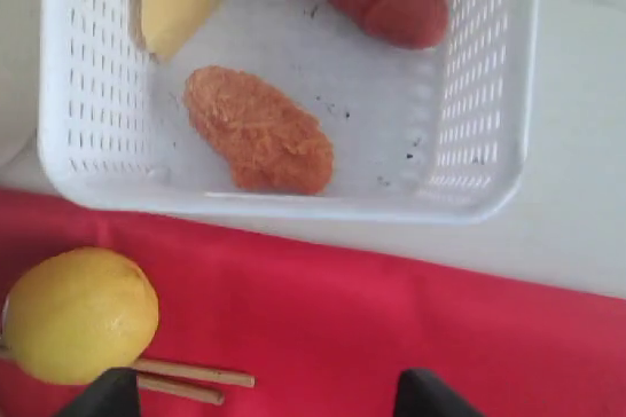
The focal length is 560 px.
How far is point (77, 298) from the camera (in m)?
0.220
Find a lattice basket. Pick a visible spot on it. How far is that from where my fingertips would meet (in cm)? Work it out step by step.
Where the fingertips would meet: at (271, 411), depth ≈ 12.0 cm
Lattice basket: at (425, 126), depth ≈ 24.6 cm
Ahead = object depth - fingertip depth = 24.6 - 12.0 = 12.6 cm
Right of the fingertips ≈ 6.8 cm
Down from the fingertips ≈ -8.8 cm
Distance = sqrt(ahead^2 + right^2 + down^2) = sqrt(12.6^2 + 6.8^2 + (-8.8)^2) = 16.8 cm
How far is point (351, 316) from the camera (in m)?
0.251
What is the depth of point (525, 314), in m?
0.239
